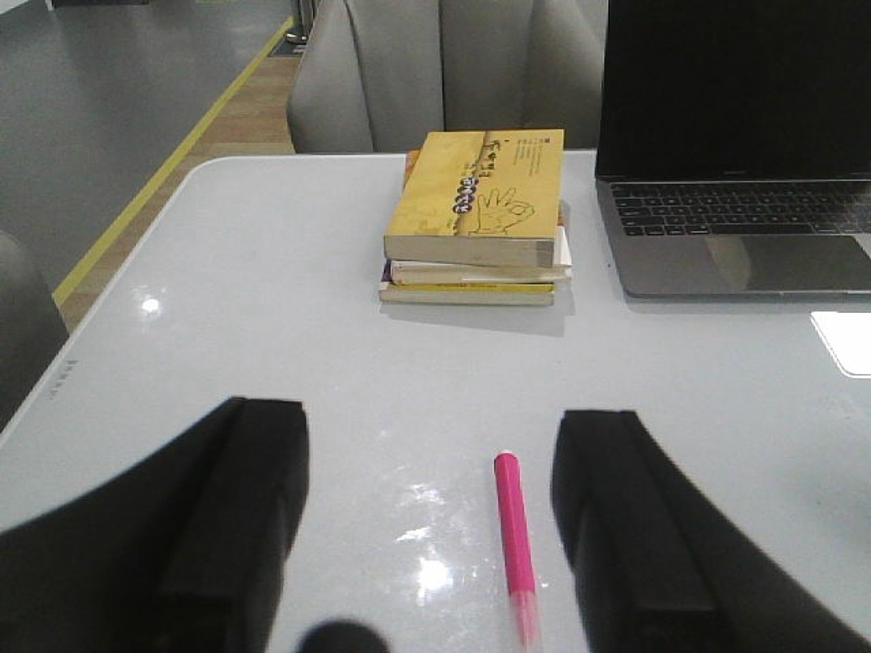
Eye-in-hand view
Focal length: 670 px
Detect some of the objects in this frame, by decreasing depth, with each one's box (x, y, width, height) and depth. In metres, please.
- gray chair: [287, 0, 320, 152], 1.030 m
- gray laptop: [596, 0, 275, 297], 0.721 m
- gray chair: [0, 231, 68, 198], 0.704 m
- yellow book: [384, 129, 179, 138], 0.602 m
- pink marker: [494, 452, 48, 201], 0.369 m

